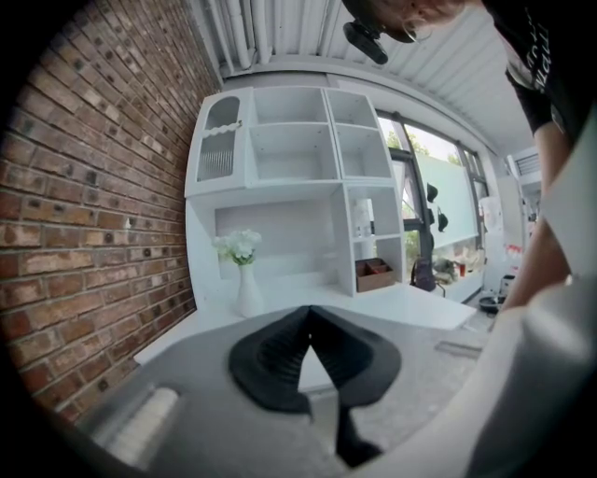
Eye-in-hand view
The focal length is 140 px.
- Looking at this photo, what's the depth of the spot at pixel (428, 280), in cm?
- 103.4 cm.
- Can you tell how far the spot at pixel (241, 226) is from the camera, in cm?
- That's 77.7 cm.
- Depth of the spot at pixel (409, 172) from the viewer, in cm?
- 128.9 cm from the camera.
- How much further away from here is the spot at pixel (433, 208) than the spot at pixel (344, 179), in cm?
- The spot at pixel (433, 208) is farther by 77.3 cm.
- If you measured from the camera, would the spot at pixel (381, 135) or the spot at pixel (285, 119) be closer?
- The spot at pixel (381, 135) is the nearer one.
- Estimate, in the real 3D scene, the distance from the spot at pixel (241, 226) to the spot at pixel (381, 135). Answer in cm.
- Roughly 92.4 cm in a straight line.
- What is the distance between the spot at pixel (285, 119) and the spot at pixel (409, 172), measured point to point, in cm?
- I get 142.0 cm.
